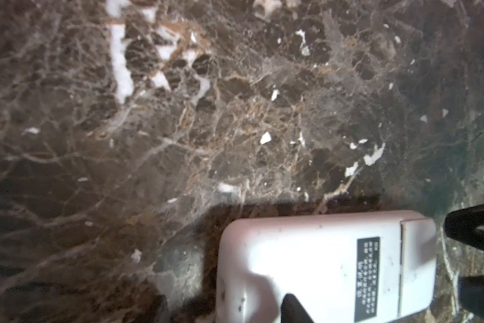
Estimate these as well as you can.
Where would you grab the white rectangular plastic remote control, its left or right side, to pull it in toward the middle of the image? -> left
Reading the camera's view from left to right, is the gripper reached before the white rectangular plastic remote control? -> yes
